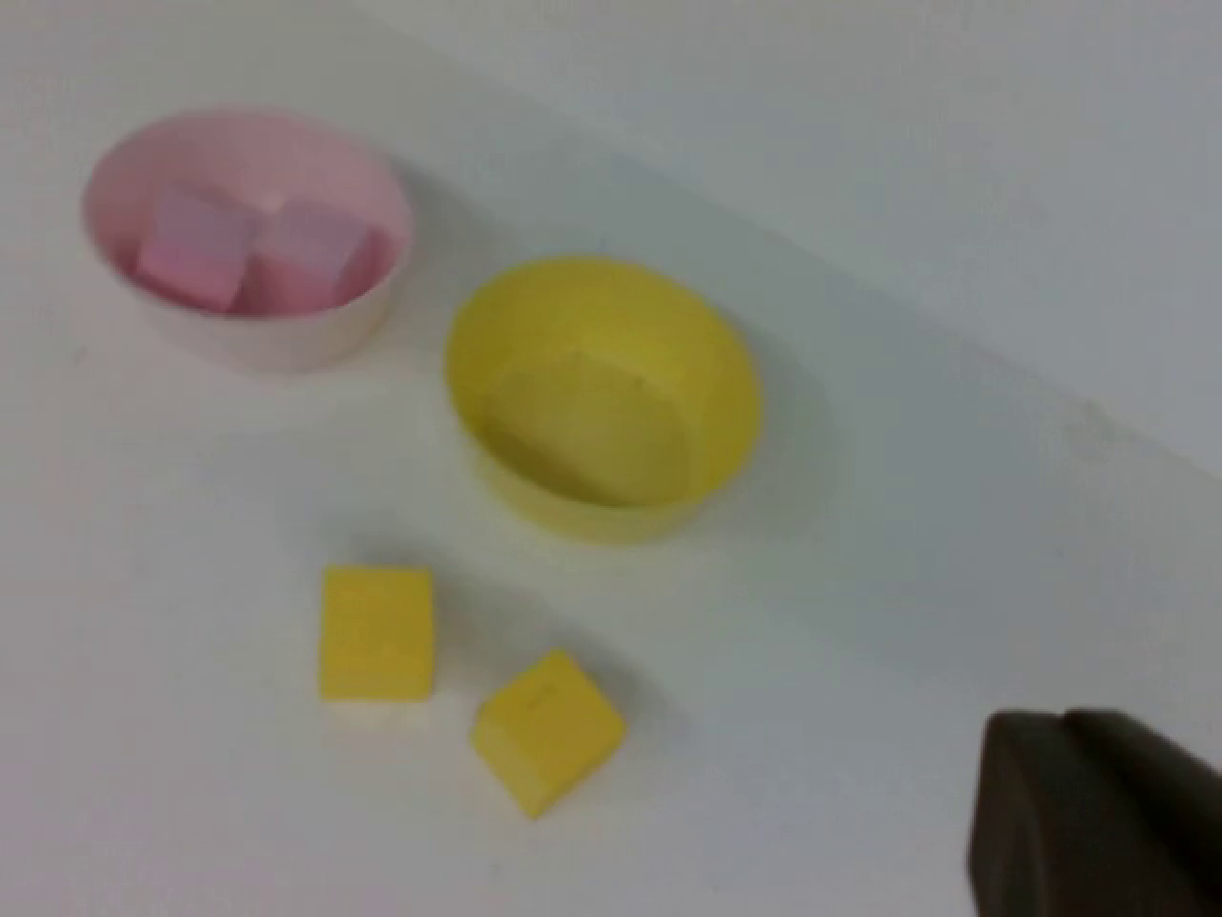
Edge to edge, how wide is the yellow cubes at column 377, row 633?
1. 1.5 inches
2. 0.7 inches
1. 1.5 inches
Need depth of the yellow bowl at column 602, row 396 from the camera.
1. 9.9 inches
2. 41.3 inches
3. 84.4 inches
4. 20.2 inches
4. 20.2 inches
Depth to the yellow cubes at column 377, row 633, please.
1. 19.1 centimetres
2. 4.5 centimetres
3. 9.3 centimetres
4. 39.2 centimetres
4. 39.2 centimetres
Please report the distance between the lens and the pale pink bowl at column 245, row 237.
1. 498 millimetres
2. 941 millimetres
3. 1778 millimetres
1. 498 millimetres
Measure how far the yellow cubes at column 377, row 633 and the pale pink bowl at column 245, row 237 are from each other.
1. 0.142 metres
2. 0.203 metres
2. 0.203 metres
